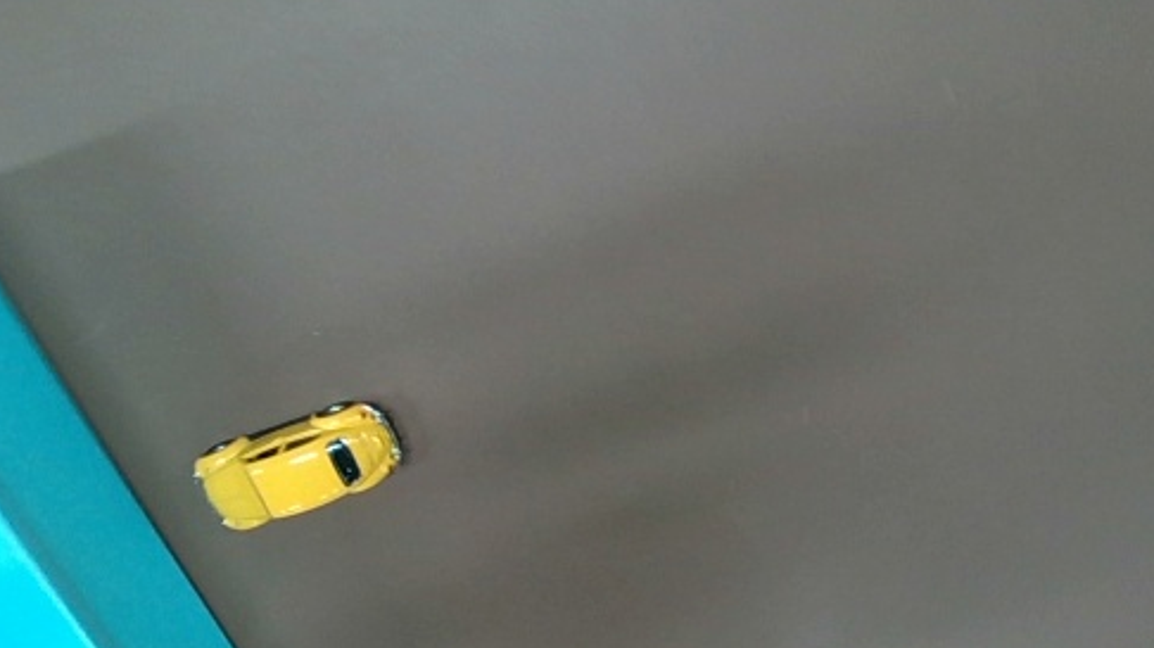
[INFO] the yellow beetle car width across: 47 mm
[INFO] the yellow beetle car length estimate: 107 mm
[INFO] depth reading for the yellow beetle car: 475 mm
